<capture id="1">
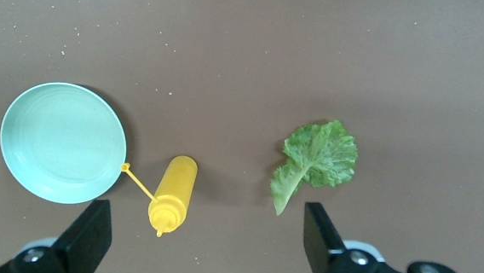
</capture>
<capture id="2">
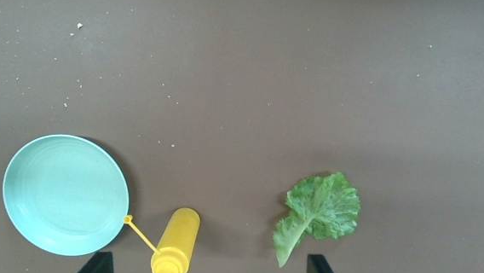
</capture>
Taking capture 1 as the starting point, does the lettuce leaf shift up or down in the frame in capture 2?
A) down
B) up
A

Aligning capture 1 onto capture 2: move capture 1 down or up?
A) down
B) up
A

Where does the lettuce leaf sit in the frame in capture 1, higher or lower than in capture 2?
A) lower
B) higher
B

